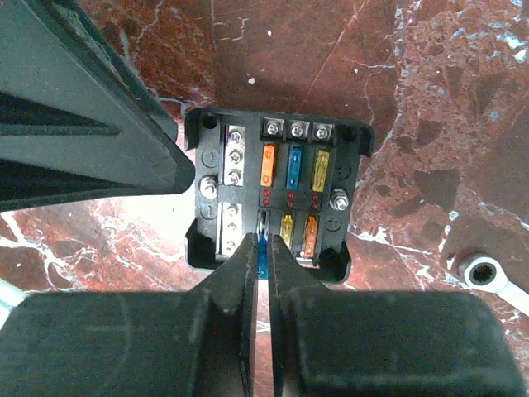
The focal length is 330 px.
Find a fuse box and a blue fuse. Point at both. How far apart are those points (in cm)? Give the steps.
Fuse box: pixel (276, 173), depth: about 15.9 cm
Blue fuse: pixel (294, 157), depth: about 15.3 cm
Gap in the image plane: about 1.1 cm
Depth gap = 15.9 - 15.3 = 0.6 cm
Distance = sqrt(gap in the image plane^2 + depth gap^2) = sqrt(1.1^2 + 0.6^2) = 1.3 cm
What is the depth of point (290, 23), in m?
0.16
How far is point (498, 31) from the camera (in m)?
0.16
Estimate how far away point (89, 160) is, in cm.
11.1
